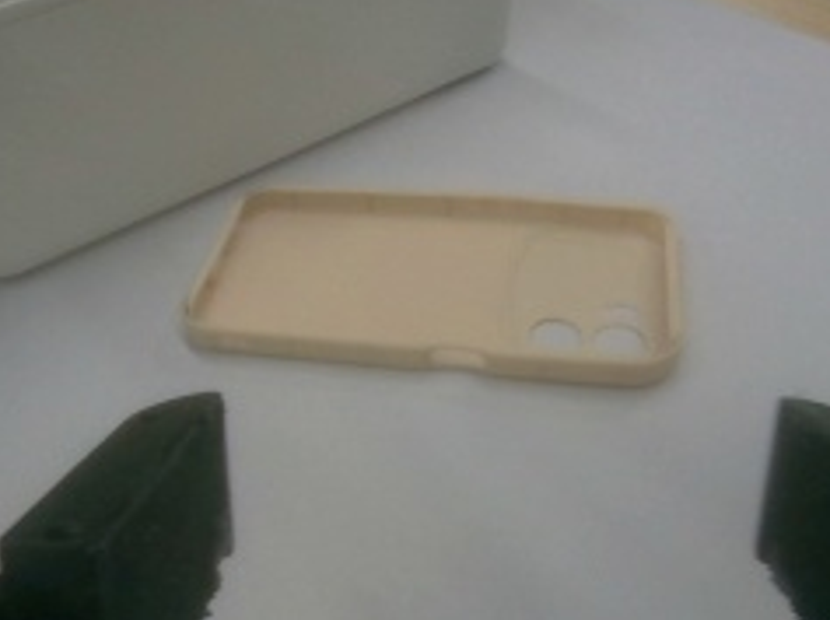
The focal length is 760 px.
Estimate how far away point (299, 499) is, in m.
0.219
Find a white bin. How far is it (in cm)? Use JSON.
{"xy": [57, 96], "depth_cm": 25.5}
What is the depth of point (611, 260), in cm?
27.3
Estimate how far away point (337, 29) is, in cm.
30.0
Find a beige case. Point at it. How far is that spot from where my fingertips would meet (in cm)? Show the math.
Where the fingertips would meet: at (486, 429), depth ≈ 11.2 cm
Beige case: at (513, 288), depth ≈ 26.7 cm
Ahead = object depth - fingertip depth = 26.7 - 11.2 = 15.5 cm
Right of the fingertips ≈ 2.2 cm
Down from the fingertips ≈ -4.0 cm
Distance = √(ahead² + right² + down²) = √(15.5² + 2.2² + (-4.0)²) = 16.2 cm
